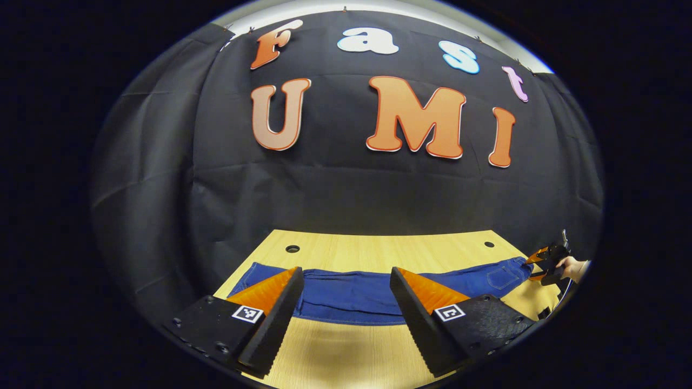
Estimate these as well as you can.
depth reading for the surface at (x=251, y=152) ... 13.7 inches
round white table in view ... False
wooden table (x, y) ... (x=378, y=251)
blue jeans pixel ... (x=346, y=297)
